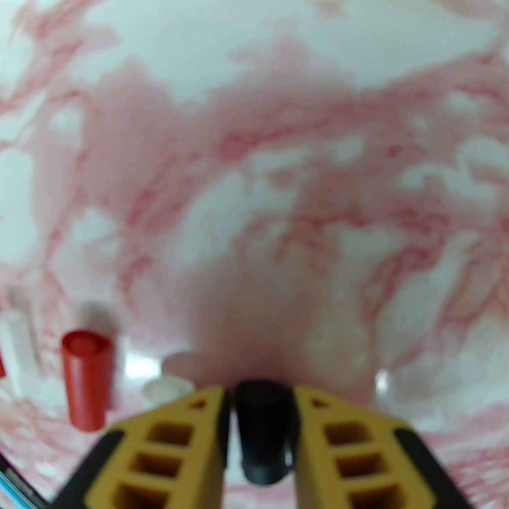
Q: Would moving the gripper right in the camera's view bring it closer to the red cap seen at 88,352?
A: no
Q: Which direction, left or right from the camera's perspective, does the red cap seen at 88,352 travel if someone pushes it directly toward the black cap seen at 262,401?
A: right
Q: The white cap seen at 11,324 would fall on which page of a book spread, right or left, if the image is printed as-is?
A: left
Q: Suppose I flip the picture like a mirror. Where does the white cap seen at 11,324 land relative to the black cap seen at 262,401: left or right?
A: right
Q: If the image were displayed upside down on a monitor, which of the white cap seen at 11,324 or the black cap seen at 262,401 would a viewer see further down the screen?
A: the white cap
